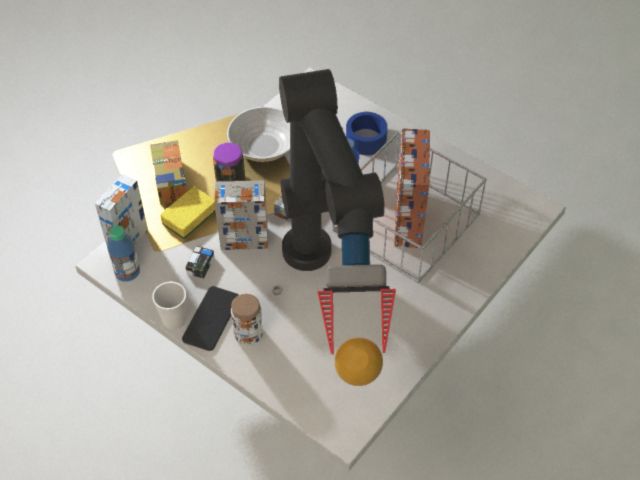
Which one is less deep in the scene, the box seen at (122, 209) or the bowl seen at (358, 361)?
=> bowl
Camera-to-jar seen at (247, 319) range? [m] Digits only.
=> 1.97
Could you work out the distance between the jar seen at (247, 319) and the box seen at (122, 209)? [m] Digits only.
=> 0.37
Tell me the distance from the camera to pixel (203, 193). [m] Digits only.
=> 2.25
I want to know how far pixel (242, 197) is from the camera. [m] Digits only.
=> 2.07
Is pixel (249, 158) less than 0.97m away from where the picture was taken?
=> No.
